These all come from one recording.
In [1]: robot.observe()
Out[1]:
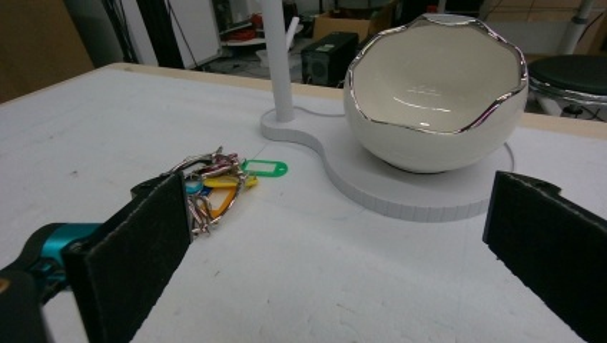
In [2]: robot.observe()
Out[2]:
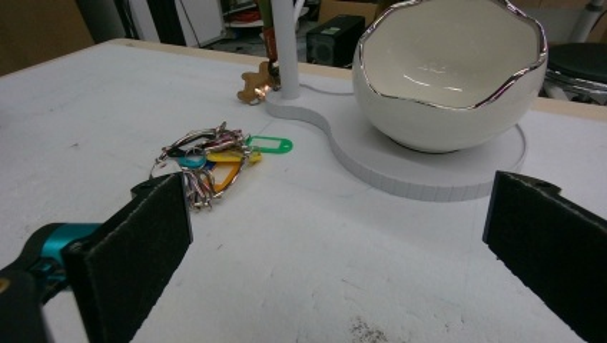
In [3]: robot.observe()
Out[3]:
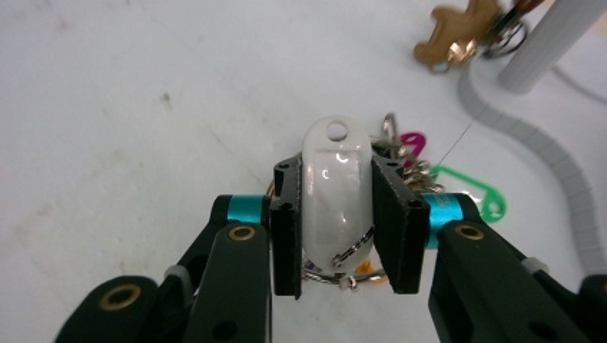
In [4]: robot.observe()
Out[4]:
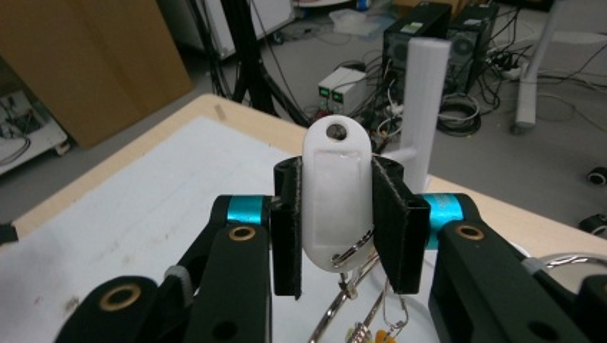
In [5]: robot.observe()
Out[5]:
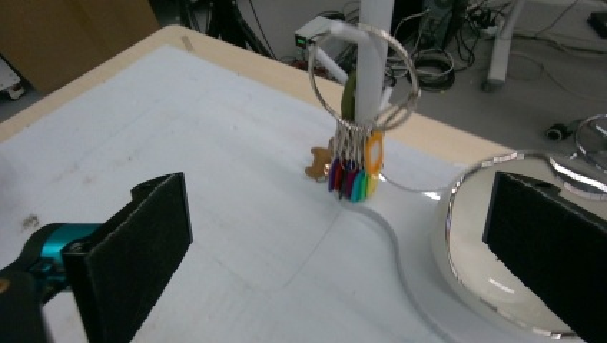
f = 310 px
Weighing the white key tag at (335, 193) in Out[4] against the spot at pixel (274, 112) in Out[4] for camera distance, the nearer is the white key tag at (335, 193) in Out[4].
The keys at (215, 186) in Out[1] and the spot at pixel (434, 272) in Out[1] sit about 7.2 inches from each other.
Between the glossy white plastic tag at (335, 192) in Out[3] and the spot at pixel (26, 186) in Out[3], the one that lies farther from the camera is the spot at pixel (26, 186) in Out[3].
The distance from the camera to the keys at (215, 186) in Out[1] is 10.6 inches.
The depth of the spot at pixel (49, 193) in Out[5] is 15.2 inches.
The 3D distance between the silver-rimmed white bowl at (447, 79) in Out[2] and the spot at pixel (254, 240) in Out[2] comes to 8.7 inches.
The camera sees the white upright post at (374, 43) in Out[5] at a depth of 7.7 inches.
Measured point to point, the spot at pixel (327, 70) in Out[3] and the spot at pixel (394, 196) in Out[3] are 6.4 inches apart.
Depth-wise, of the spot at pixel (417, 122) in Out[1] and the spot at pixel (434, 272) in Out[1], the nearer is the spot at pixel (434, 272) in Out[1].
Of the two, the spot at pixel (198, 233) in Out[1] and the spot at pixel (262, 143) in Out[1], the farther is the spot at pixel (262, 143) in Out[1].
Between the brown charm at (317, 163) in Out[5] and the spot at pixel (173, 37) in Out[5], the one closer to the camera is the brown charm at (317, 163) in Out[5].
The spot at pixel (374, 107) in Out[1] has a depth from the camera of 11.1 inches.
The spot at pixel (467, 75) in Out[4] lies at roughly 57.6 inches from the camera.
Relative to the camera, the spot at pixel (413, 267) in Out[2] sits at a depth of 7.4 inches.
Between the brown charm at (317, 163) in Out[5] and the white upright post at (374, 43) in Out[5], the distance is 7.1 inches.
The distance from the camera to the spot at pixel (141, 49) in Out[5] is 24.1 inches.
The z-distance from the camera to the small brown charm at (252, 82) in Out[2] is 14.2 inches.
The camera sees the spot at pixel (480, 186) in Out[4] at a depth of 46.4 inches.
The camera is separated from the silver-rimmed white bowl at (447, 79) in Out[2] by 11.0 inches.
